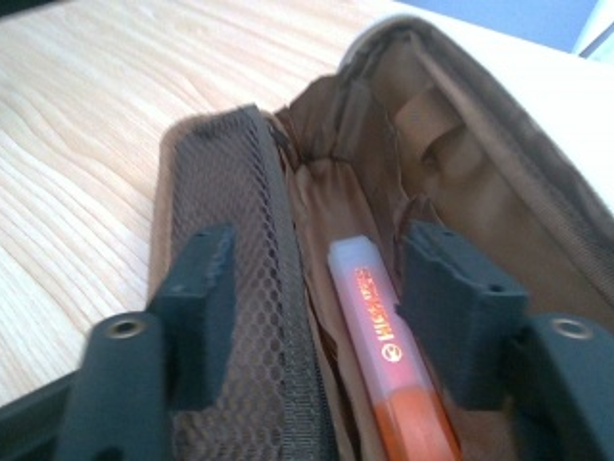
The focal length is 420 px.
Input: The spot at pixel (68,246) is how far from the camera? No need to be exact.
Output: about 22 cm
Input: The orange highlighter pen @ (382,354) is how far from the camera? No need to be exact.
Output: about 17 cm
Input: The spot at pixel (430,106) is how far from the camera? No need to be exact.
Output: about 15 cm
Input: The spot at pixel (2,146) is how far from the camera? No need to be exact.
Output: about 27 cm
